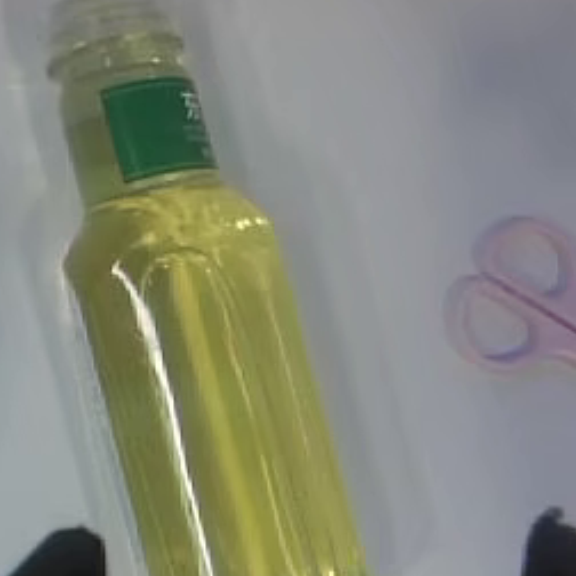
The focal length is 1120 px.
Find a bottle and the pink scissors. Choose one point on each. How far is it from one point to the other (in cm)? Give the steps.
Bottle: pixel (172, 264), depth ≈ 30.6 cm
Pink scissors: pixel (563, 328), depth ≈ 37.5 cm
Gap in the image plane ≈ 12.4 cm
Depth gap = 37.5 - 30.6 = 6.9 cm
Distance = √(gap in the image plane² + depth gap²) = √(12.4² + 6.9²) = 14.2 cm
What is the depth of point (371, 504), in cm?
36.4
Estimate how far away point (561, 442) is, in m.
0.374
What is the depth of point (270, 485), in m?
0.306
